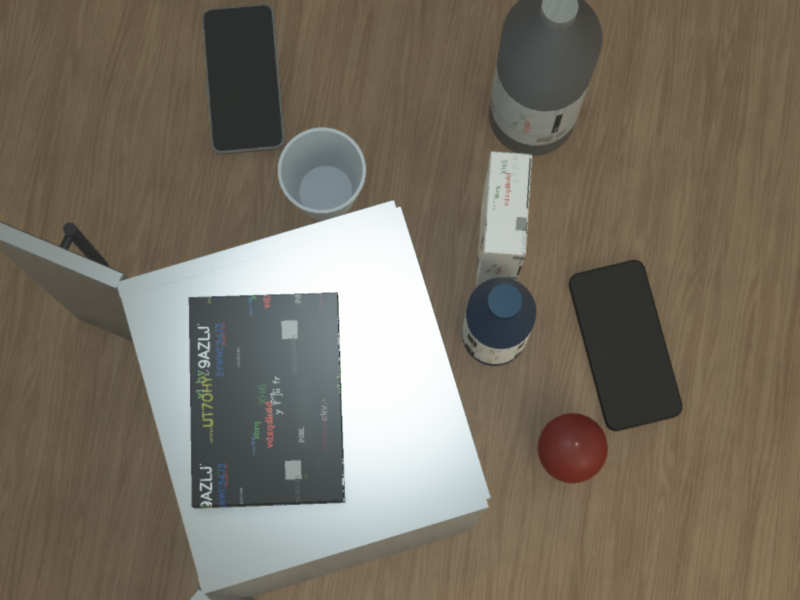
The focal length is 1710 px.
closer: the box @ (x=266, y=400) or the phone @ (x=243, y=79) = box
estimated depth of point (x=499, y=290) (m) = 1.5
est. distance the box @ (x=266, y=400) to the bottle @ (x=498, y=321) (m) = 0.3
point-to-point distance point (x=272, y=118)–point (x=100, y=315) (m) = 0.3
